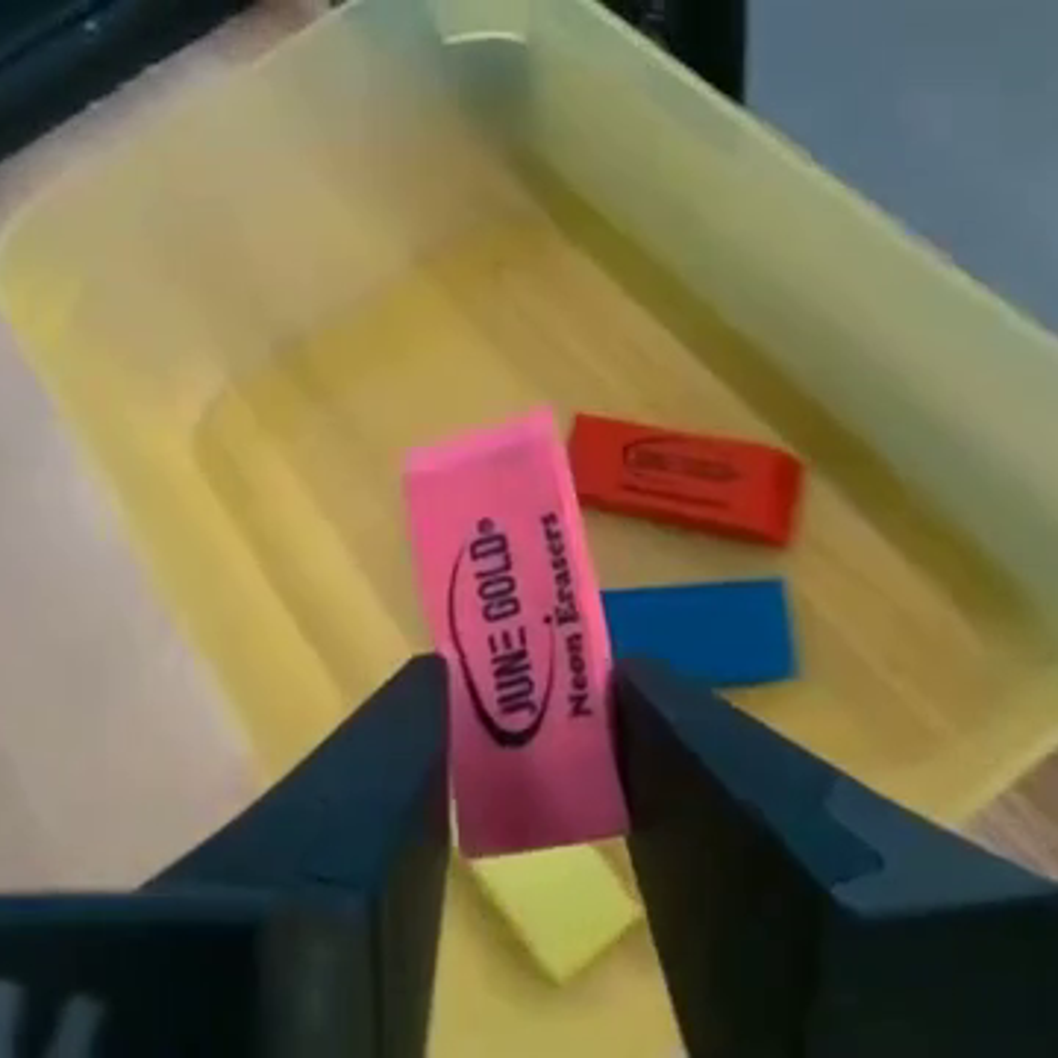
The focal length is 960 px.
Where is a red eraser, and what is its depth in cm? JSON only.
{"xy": [686, 477], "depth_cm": 20.1}
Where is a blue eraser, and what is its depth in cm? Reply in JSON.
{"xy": [697, 630], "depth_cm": 18.8}
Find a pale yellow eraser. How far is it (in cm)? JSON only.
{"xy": [553, 894], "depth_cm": 17.9}
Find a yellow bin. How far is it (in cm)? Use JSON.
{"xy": [965, 501], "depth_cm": 17.0}
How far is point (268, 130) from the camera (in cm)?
21.0
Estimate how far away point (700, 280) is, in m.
0.203
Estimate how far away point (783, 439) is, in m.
0.203
